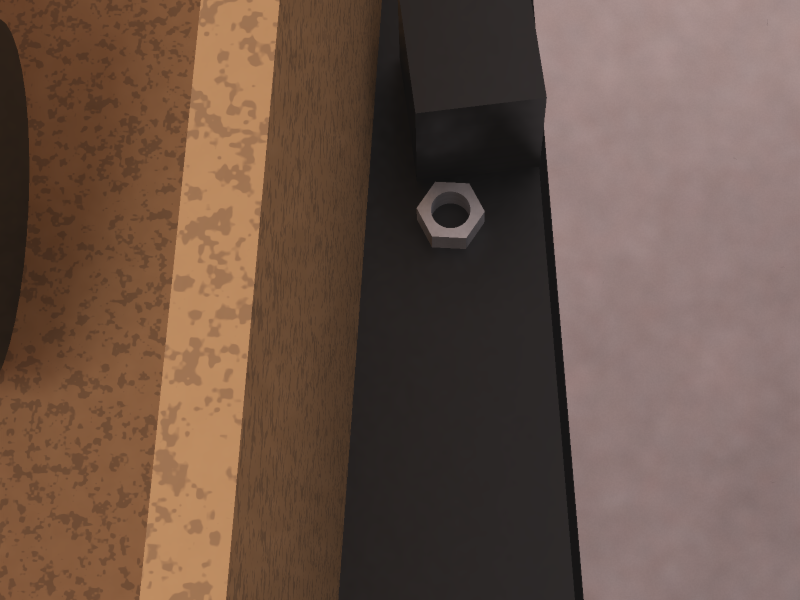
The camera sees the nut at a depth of 50.4 cm.
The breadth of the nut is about 1.5 cm.
